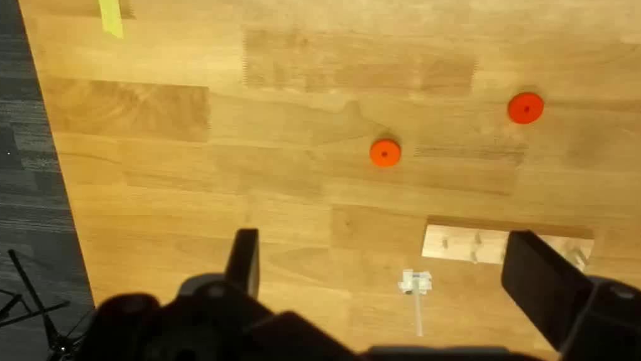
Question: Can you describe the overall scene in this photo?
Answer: The photo looks down at a light wooden tabletop with a few small items spread across it, including two round orange-red pieces and a wooden strip with pegs. Dark gripper jaws reach in from the bottom edge. A dark grey floor shows along the left side.

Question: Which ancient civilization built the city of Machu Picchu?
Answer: The Inca civilization built Machu Picchu.

Question: How far apart, point to point, are the wooden stand seen at (459, 244) and the spot at pixel (413, 75), in millimeters?
Answer: Straight line: 244 millimetres.

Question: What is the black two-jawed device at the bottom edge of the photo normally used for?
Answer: It is normally used for grasping and picking up objects.

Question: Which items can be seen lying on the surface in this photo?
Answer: Two orange-red discs, a wooden strip with pegs, a small white piece with a thin rod, and a yellow strip are in view.

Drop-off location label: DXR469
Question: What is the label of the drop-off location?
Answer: DXR469

